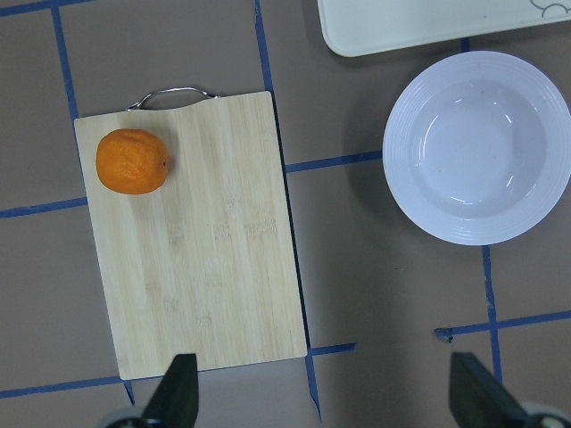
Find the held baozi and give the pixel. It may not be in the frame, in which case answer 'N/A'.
N/A
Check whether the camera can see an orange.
Yes
